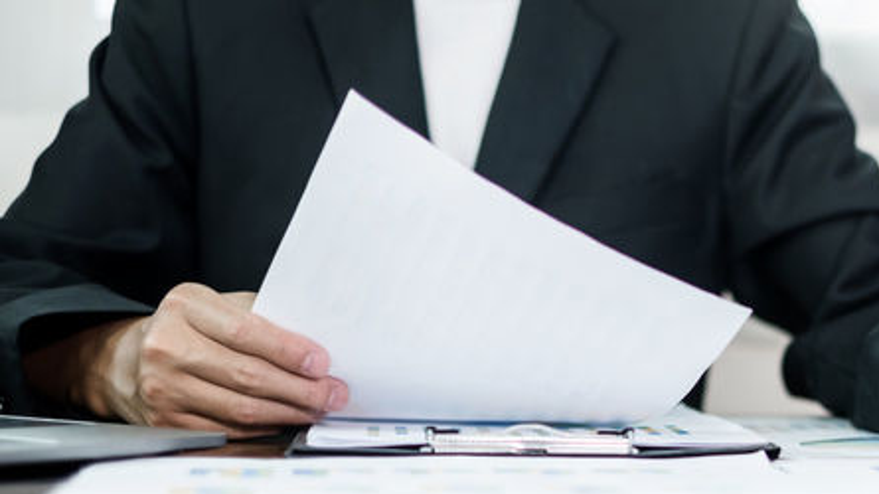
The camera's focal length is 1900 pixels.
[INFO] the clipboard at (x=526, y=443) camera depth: 84.8 cm.
